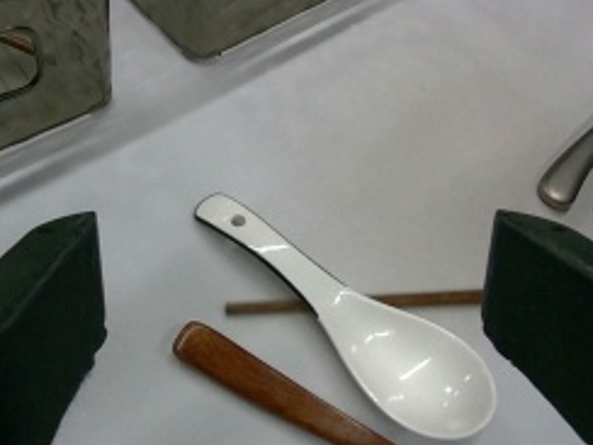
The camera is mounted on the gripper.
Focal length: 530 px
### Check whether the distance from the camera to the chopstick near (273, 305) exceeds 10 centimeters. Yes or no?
Yes.

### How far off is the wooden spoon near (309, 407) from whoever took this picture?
19.1 centimeters.

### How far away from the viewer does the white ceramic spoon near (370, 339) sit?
20.6 centimeters.

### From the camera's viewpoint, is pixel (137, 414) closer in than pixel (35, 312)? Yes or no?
No.

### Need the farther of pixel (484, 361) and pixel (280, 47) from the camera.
Pixel (280, 47).

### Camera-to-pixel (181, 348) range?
18.9 centimeters.

